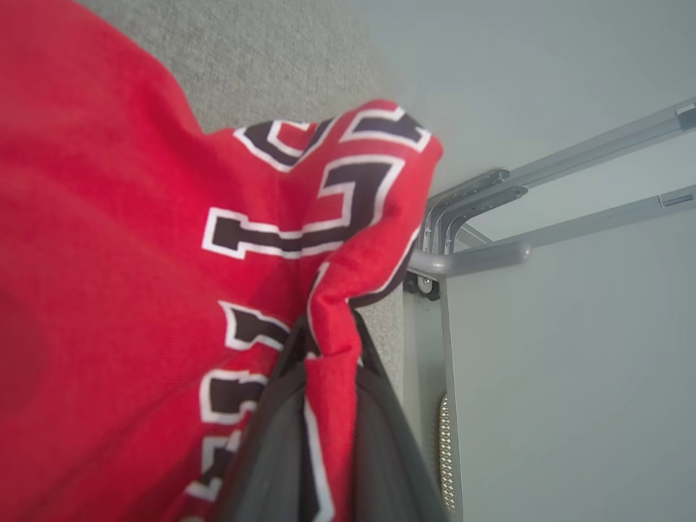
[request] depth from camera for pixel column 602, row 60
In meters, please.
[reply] 0.495 m
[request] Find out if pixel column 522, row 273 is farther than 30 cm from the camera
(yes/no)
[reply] Yes
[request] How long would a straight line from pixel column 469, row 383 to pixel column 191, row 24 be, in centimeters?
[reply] 62.0 cm
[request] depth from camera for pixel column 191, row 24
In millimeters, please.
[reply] 126 mm
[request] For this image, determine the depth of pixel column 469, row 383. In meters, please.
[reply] 0.607 m
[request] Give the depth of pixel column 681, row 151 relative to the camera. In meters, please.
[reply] 0.595 m
